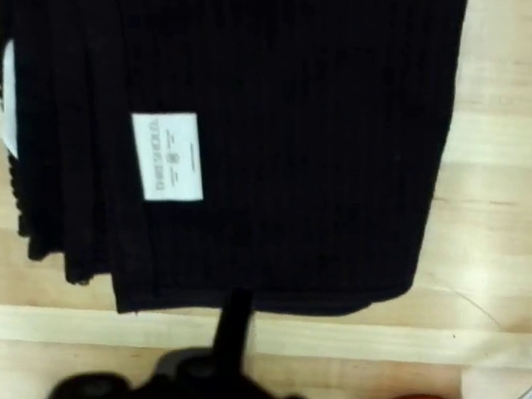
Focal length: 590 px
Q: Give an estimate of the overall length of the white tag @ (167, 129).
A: 4.0 cm
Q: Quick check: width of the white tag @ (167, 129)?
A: 2.8 cm
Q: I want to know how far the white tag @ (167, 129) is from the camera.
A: 26.4 cm
